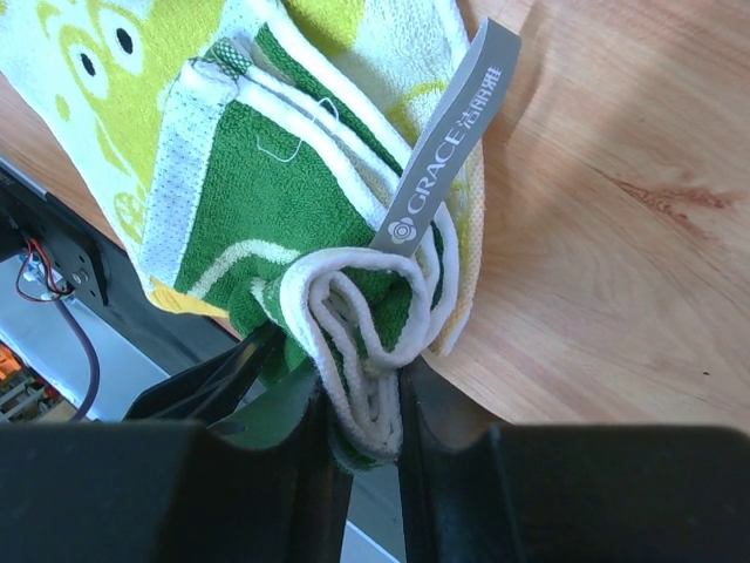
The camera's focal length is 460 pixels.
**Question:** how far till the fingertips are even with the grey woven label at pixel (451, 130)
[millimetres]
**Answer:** 16 mm

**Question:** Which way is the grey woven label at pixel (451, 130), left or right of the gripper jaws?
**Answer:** Right

